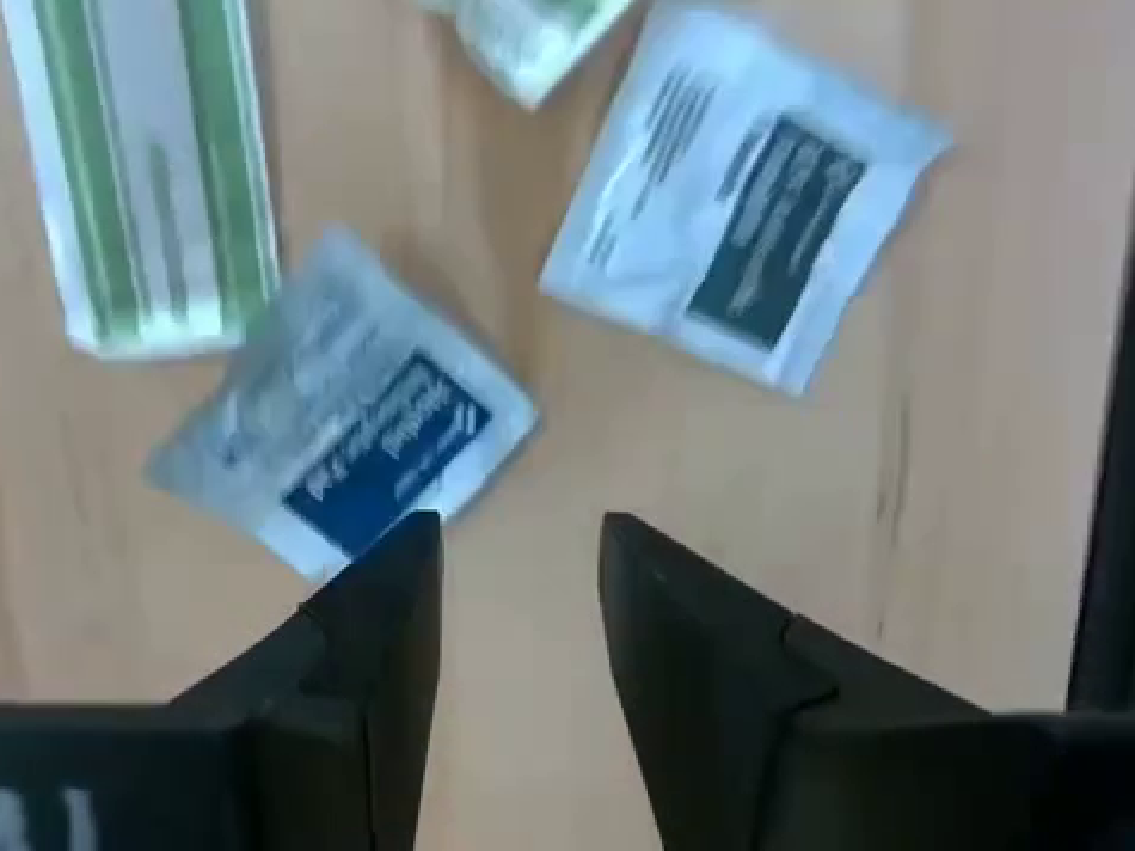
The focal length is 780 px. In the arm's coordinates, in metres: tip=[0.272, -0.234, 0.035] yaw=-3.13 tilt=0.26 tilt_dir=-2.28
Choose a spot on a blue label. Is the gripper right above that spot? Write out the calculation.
Blue label: at (416, 429)
Going straight down, the gripper lands at: (483, 502)
Offset right in the image ≈ -0.012 m
Offset up in the image ≈ 0.014 m
Image right, in the arm's axes = (cos(yaw), sin(yaw)) = (cos(-3.13), sin(-3.13)) = (-1.000, -0.012)
Image up, in the arm's axes = (-sin(yaw), cos(yaw)) = (0.012, -1.000)
Move = offset right · image right + offset up · image up = -0.012 · (-1.000, -0.012) + 0.014 · (0.012, -1.000) = (0.012, -0.014) m
New position = tip + move = (0.272, -0.234) + (0.012, -0.014) = (0.284, -0.248) m
Distance to move = √(0.012² + (-0.014)²) = 0.018 m
Lined up (within 0.02 m)? 0.018 < 0.02, so yes
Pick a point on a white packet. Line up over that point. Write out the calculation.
White packet: at (756, 166)
Going straight down, the gripper lands at: (483, 502)
Offset right in the image ≈ 0.049 m
Offset up in the image ≈ 0.060 m
Image right, in the arm's axes = (cos(yaw), sin(yaw)) = (cos(-3.13), sin(-3.13)) = (-1.000, -0.012)
Image up, in the arm's axes = (-sin(yaw), cos(yaw)) = (0.012, -1.000)
Move = offset right · image right + offset up · image up = 0.049 · (-1.000, -0.012) + 0.060 · (0.012, -1.000) = (-0.048, -0.061) m
New position = tip + move = (0.272, -0.234) + (-0.048, -0.061) = (0.224, -0.295) m
Distance to move = √((-0.048)² + (-0.061)²) = 0.078 m
Lined up before the move (within 0.02 m)? 0.078 ≥ 0.02, so no
